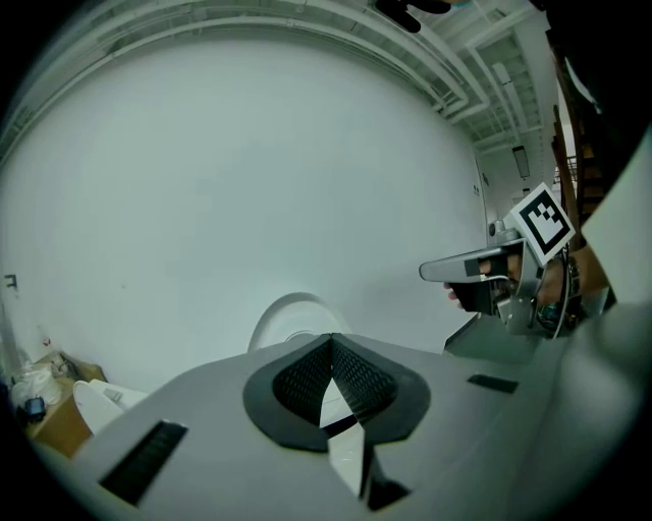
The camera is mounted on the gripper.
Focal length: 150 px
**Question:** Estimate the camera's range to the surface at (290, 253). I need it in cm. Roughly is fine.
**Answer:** Approximately 55 cm.

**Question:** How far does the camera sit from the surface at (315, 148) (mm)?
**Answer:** About 568 mm from the camera.

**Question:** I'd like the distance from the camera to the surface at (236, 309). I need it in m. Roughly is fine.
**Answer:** That's 0.48 m.

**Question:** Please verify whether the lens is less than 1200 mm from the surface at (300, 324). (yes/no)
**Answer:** yes

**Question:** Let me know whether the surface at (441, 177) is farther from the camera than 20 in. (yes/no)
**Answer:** yes

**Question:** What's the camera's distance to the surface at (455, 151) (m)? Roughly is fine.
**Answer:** Close to 1.10 m.

